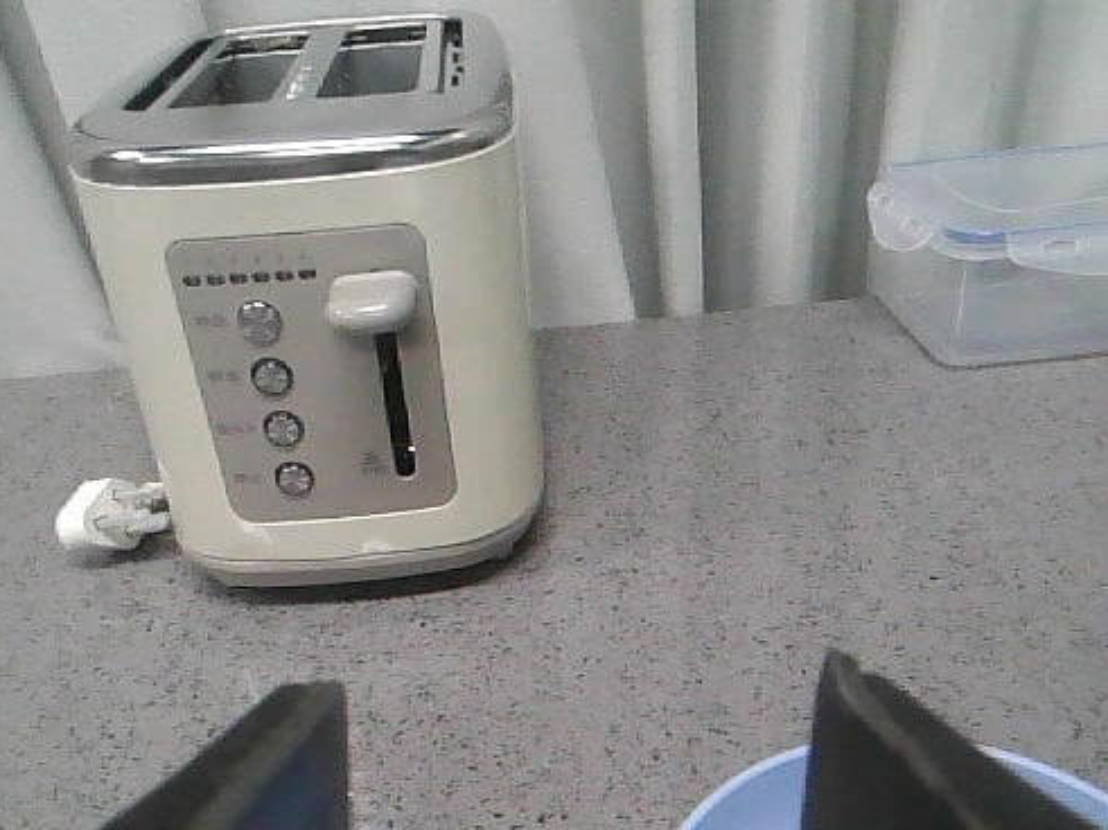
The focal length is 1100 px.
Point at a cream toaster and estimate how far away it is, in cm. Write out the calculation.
Pixel: (301, 190)
Endpoints: (116, 319), (525, 285)
Apparent span = √((525 − 116)² + (319 − 285)²) = 410 px
Real span ≈ 14.0 cm
Depth = focal length × real span ÷ apparent span = 1100 × 14.0 ÷ 410 = 37.6 cm
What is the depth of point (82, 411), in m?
0.60
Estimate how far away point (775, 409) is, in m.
0.56
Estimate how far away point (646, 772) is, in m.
0.36
